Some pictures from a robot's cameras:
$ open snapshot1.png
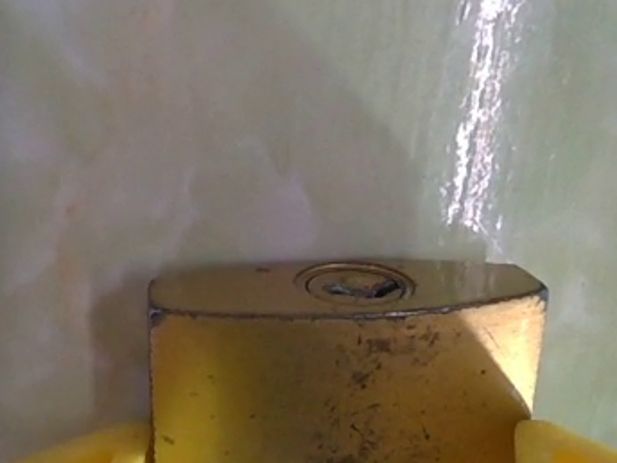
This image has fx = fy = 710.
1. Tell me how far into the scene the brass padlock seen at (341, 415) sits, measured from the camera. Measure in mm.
79 mm
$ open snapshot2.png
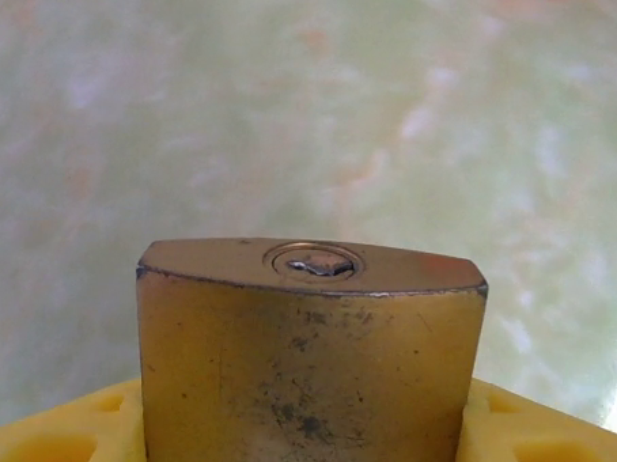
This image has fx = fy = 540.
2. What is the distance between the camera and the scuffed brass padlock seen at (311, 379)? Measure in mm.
70 mm
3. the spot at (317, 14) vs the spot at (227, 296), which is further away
the spot at (317, 14)
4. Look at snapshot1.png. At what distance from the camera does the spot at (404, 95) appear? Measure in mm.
88 mm
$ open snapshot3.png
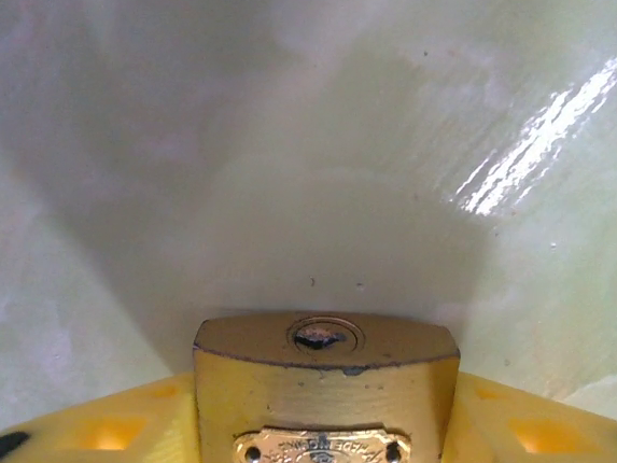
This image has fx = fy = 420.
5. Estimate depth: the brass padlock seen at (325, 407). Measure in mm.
73 mm
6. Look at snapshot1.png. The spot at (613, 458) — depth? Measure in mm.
79 mm
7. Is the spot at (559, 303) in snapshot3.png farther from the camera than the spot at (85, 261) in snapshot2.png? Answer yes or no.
no
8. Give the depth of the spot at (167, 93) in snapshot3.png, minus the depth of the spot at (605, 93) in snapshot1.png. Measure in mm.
-20 mm
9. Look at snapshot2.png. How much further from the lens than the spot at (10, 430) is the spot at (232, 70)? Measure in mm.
164 mm
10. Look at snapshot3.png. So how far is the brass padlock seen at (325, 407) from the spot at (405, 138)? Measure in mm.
49 mm
